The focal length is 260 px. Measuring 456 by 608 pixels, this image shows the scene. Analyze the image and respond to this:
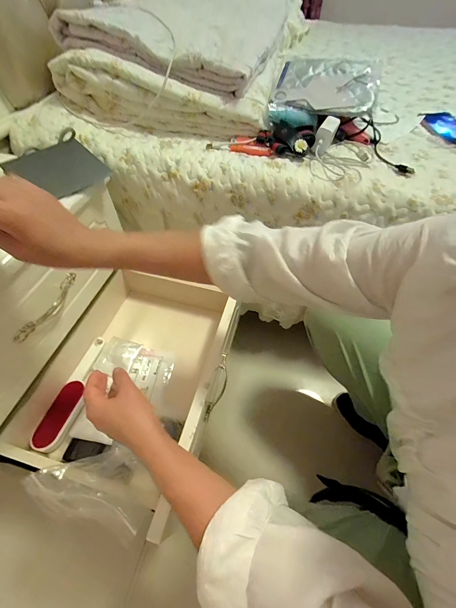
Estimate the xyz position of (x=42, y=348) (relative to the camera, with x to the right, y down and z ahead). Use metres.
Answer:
(-0.319, 0.078, 0.451)

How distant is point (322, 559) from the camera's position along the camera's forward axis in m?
0.232

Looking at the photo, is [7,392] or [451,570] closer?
[451,570]

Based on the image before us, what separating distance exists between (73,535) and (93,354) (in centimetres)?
41.7

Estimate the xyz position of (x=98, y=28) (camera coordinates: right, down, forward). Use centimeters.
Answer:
(-24.4, -52.0, 49.3)

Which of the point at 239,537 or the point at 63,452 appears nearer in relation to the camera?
the point at 239,537

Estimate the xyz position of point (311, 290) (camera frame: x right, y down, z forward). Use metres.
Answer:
(0.093, -0.015, 0.293)

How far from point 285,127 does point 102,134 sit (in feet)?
1.225

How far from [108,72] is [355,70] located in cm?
51.8

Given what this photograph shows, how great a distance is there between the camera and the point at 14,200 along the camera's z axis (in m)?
0.242

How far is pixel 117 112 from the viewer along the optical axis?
56.0 centimetres

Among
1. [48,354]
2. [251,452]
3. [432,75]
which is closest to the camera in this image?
[48,354]

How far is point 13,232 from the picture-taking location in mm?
243

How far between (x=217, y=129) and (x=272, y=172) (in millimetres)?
177

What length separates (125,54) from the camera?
20.23 inches

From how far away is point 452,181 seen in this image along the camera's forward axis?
489mm

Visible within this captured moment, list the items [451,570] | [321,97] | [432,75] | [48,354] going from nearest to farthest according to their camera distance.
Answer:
[451,570]
[48,354]
[321,97]
[432,75]

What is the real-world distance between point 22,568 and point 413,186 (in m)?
1.066

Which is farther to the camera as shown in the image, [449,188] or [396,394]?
[449,188]

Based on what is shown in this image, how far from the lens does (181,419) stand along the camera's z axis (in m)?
0.515

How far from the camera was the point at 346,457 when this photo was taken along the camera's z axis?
0.613m

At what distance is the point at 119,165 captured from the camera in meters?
0.521

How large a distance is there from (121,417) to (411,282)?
0.332m
